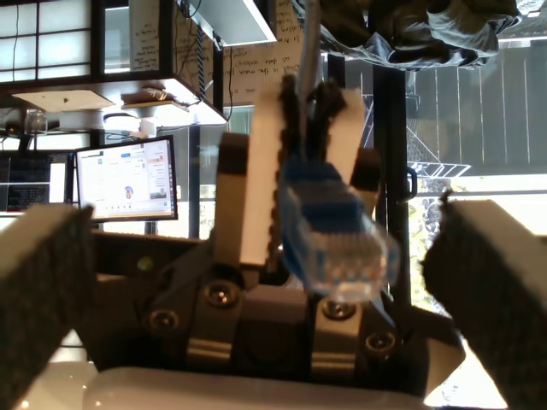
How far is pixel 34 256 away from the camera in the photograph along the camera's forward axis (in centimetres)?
9.2

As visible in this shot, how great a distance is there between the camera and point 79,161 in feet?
7.43

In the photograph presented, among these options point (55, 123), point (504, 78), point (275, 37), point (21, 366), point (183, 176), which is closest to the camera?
point (21, 366)

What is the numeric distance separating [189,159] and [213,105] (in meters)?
0.54

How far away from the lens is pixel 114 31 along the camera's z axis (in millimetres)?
2647

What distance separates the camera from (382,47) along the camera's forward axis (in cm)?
187.0

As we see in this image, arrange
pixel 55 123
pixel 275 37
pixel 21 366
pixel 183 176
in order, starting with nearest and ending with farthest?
pixel 21 366
pixel 275 37
pixel 55 123
pixel 183 176

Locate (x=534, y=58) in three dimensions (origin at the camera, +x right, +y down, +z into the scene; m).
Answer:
(1.589, -0.906, 3.166)

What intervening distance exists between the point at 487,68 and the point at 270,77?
5.079ft

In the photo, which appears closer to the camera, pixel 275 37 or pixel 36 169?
pixel 275 37

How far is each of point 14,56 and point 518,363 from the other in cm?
295.5

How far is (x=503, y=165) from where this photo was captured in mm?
3208

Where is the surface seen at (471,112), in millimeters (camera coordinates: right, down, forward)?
(1210, -582, 3172)

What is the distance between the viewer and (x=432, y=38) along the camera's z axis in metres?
1.86

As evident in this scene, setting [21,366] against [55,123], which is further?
[55,123]

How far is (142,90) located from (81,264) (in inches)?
69.79

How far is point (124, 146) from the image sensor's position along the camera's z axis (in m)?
2.17

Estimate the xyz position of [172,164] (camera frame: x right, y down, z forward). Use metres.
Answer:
(-0.395, -0.176, 2.074)

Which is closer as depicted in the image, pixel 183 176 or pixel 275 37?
pixel 275 37

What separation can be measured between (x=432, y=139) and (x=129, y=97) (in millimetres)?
1976

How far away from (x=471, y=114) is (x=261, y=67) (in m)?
1.48

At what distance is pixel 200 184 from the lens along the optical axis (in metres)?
2.73

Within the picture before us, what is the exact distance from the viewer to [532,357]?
0.08m
